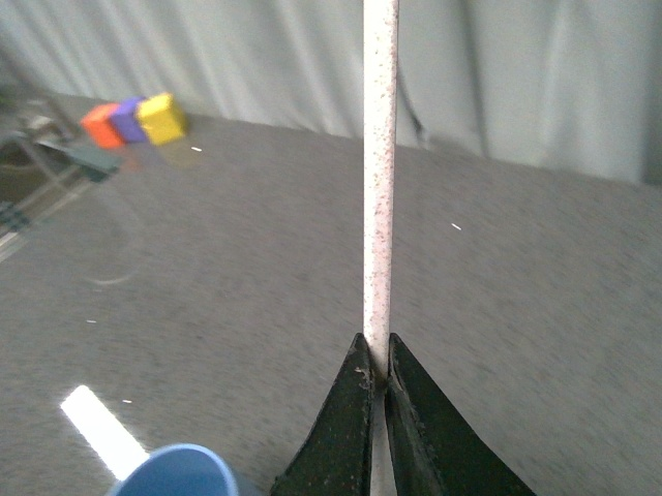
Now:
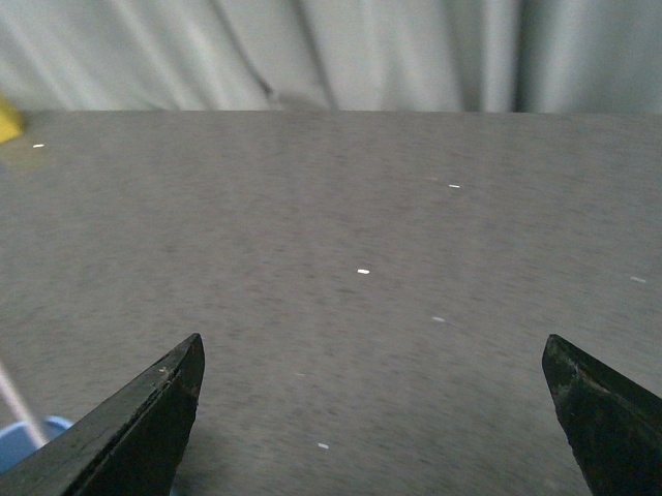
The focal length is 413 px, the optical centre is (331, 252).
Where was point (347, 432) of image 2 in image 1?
out of view
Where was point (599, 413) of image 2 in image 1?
on the gripper
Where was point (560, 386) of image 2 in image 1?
on the gripper
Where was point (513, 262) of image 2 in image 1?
out of view
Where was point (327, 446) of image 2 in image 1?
out of view
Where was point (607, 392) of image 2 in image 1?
on the gripper
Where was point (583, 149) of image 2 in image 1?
out of view
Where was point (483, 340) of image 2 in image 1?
out of view
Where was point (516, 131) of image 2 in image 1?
out of view
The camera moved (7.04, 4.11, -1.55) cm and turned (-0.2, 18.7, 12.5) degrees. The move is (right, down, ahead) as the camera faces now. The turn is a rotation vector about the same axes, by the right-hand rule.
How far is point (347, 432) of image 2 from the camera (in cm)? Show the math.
In image 1: out of view, so can't triangulate
Depth ≈ 27.1 cm
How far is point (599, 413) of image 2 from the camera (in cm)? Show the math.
In image 1: it moves with the camera, so can't triangulate
Depth ≈ 8.1 cm
